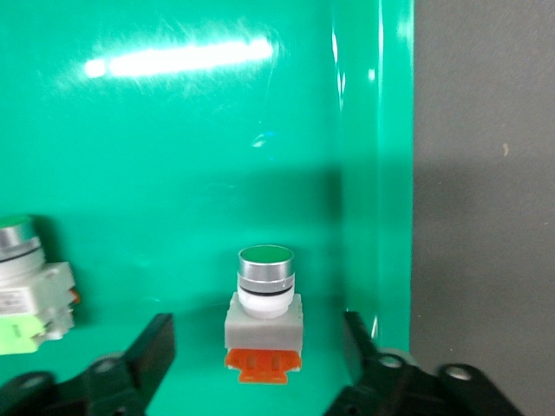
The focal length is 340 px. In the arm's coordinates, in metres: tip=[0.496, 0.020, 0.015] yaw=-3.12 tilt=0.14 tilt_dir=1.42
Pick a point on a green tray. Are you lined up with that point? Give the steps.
Green tray: pixel (151, 173)
Going straight down, the gripper lands at: (259, 338)
Error right in the picture ≈ -0.052 m
Error up in the picture ≈ 0.080 m
Picture right, in the arm's axes = (cos(yaw), sin(yaw)) = (cos(-3.12), sin(-3.12)) = (-1.000, -0.022)
Picture up, in the arm's axes = (-sin(yaw), cos(yaw)) = (0.022, -1.000)
Move = error right * picture right + error up * picture up = -0.052 * (-1.000, -0.022) + 0.080 * (0.022, -1.000) = (0.054, -0.079) m
New position = tip + move = (0.496, 0.020) + (0.054, -0.079) = (0.550, -0.059) m
Distance to move = sqrt(0.054^2 + (-0.079)^2) = 0.096 m
Lined up (within 0.02 m)? 0.096 >= 0.02, so no
